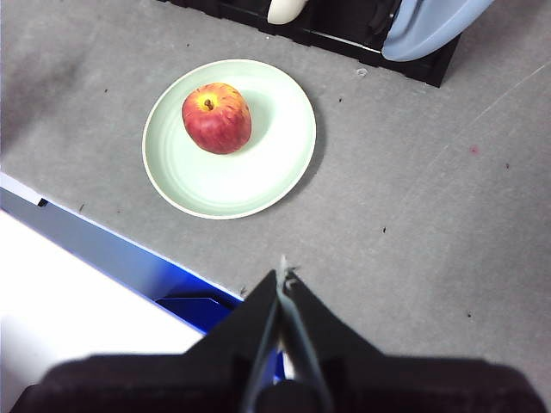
What is the true 3D distance from the green plate near (259, 164) to point (200, 184)?
Answer:
~7.2cm.
Work out how far the green plate near (259, 164) is from the camera's viewpoint.
Answer:
~44.4cm.
Is the apple near (216, 117) nearer than 20cm to the camera or not? (Y/N)
Answer:
N.
Depth estimate for point (429, 194), please.
Answer:
~41.7cm.
